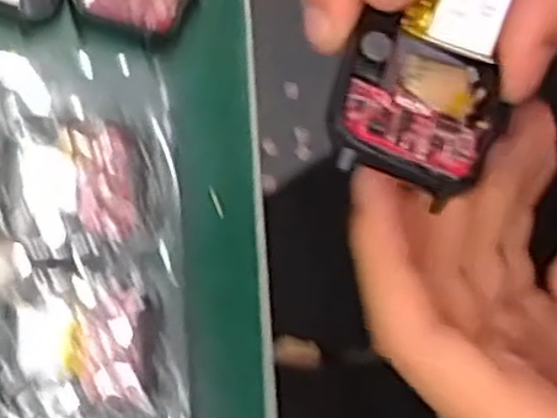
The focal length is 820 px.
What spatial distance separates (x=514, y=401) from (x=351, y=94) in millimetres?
87

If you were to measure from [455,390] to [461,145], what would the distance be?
64 millimetres

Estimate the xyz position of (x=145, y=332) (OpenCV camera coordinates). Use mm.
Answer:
(-38, 34, 233)

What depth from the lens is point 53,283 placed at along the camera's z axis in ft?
0.757

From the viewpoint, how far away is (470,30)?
0.199m

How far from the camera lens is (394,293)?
223mm

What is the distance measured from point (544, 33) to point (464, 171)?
0.038 metres

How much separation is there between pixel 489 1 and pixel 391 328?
84 millimetres

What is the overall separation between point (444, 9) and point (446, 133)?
0.029 m

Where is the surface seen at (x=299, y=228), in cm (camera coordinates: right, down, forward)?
(0.9, 0.9, 43.3)

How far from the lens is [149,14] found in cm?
25.8

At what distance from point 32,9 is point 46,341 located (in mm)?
103

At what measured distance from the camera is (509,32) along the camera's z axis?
201 millimetres

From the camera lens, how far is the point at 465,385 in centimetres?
22.0

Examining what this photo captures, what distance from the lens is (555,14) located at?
20.1cm

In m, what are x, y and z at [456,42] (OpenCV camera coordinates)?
(0.040, -0.039, 0.199)

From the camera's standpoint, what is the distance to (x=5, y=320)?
227mm

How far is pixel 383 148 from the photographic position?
190mm
